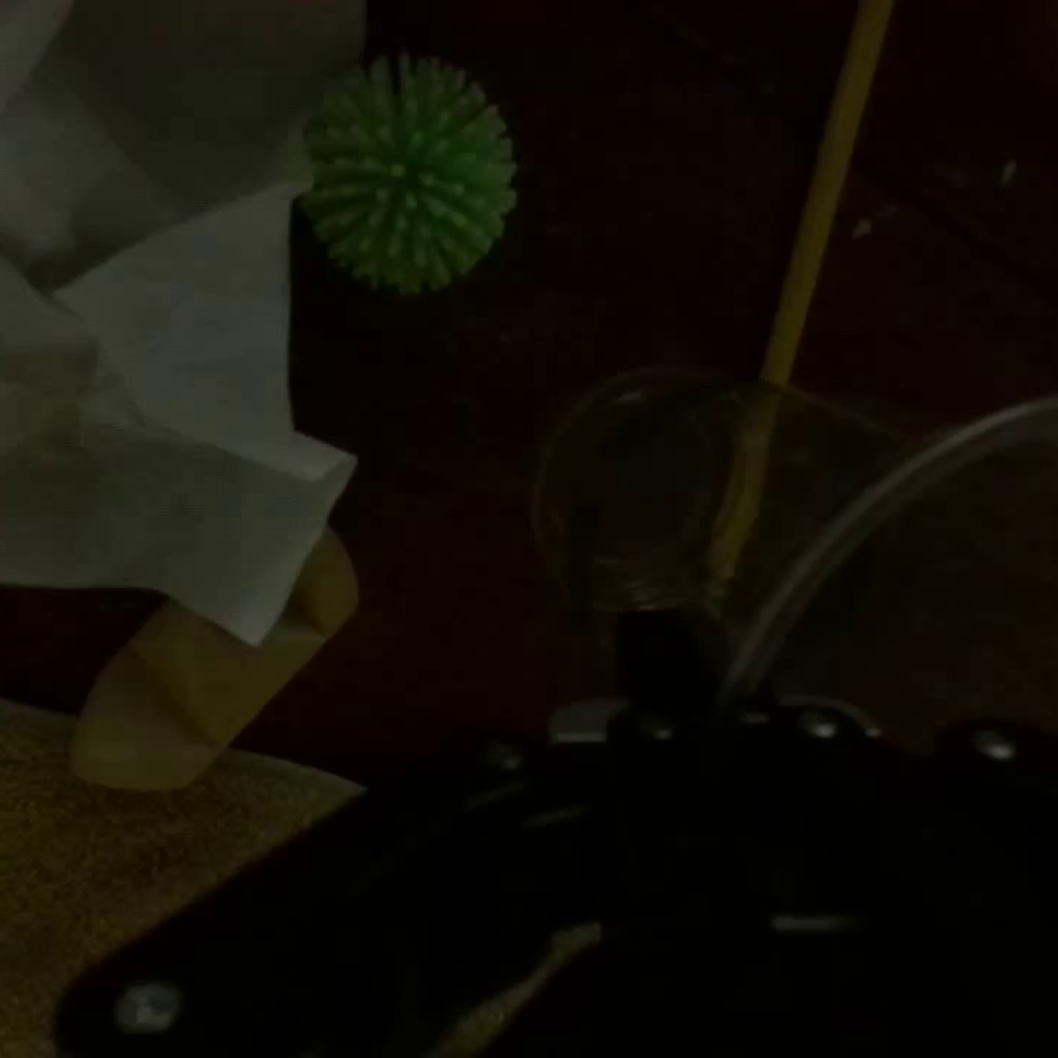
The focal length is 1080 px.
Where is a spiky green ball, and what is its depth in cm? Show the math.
Location: (407, 200)
Edge pixels: (314, 168), (510, 181)
Span in pixels = sqrt((510 - 314)^2 + (181 - 168)^2) = 196 px
Actual span: about 3.3 cm
Distance = focal length * actual span / span in pixels = 1080 * 3.3 / 196 = 18.2 cm
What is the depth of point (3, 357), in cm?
18.1
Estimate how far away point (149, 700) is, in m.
0.224
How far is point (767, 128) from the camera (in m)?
0.225
